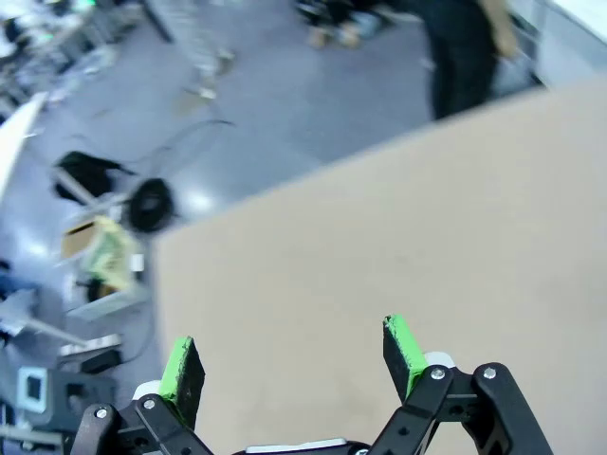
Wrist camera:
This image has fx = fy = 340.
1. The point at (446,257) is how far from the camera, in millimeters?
429 millimeters
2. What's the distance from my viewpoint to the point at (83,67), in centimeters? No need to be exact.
326 centimeters
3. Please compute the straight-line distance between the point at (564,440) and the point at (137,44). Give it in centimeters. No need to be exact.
470 centimeters
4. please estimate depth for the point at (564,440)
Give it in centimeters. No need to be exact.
28 centimeters
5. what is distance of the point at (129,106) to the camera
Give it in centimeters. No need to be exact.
260 centimeters
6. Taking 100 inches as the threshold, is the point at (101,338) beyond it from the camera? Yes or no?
no
